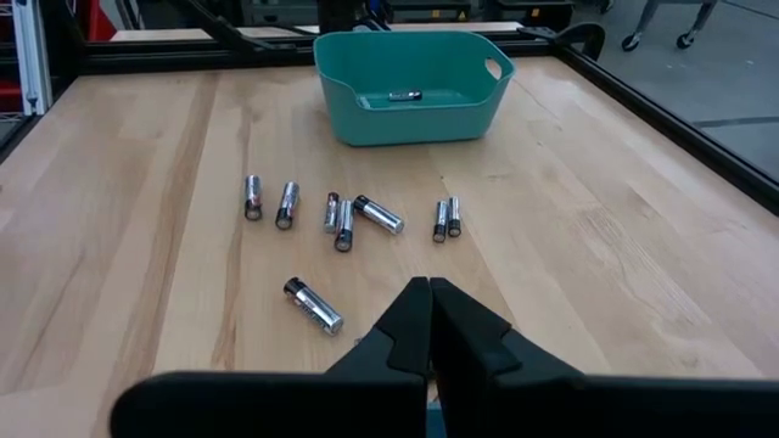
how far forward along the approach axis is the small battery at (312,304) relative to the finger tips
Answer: ~0.132 metres.
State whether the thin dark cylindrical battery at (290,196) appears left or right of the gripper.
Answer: Left.
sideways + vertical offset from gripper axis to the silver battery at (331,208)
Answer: Left by 0.064 metres; down by 0.053 metres.
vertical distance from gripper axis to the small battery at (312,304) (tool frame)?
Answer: Down by 0.089 metres.
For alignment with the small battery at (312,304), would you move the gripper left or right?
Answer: Left.
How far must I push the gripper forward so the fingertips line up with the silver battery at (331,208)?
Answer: ~0.226 metres.
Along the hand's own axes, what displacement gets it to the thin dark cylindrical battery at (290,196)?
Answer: Left by 0.101 metres; down by 0.045 metres; forward by 0.235 metres.
